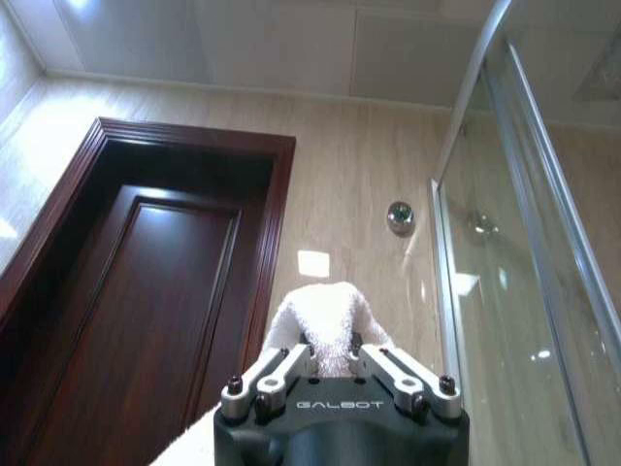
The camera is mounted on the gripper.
- Please report the distance between the lens and the towel seen at (x=325, y=326).
- ~197 millimetres
- Length of the straight line joining the towel seen at (x=325, y=326) and the spot at pixel (x=89, y=191)?
- ~1297 millimetres
- Estimate the extra distance from the camera to the spot at pixel (x=331, y=129) compared with the spot at pixel (x=266, y=316).
- ~378 millimetres
